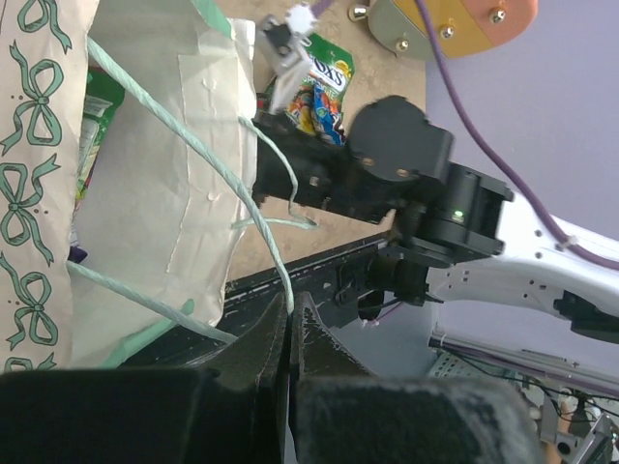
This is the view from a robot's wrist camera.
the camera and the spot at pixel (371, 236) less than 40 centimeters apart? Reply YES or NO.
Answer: NO
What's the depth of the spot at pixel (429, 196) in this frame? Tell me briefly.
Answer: I'd say 26.3 centimeters.
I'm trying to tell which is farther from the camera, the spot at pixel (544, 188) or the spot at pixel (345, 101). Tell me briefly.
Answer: The spot at pixel (544, 188) is further away.
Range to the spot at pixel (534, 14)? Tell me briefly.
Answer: About 53.7 centimeters from the camera.
